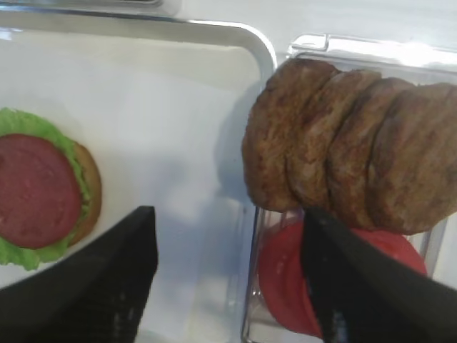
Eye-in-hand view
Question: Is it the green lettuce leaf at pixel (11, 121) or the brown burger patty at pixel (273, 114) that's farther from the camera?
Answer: That would be the green lettuce leaf.

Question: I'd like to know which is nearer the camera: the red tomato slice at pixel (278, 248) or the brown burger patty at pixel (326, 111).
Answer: It looks like the brown burger patty is nearer.

